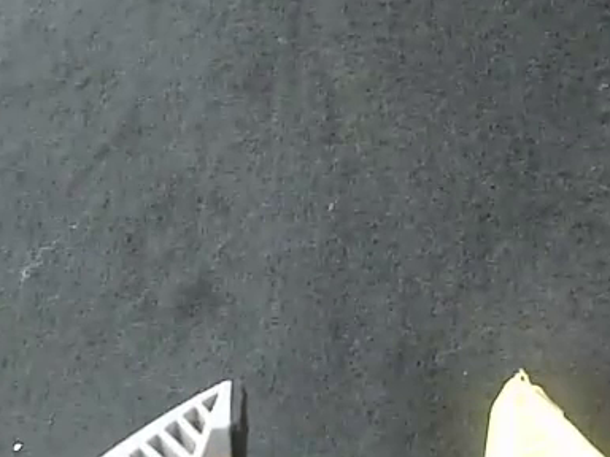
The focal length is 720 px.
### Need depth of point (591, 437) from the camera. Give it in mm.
149 millimeters.

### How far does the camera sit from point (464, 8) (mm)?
200 millimeters.

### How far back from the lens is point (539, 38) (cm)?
19.0 centimeters.

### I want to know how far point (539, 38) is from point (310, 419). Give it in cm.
11.1 centimeters.

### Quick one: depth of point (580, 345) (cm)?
15.7 centimeters.

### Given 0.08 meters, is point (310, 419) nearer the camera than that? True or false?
False.

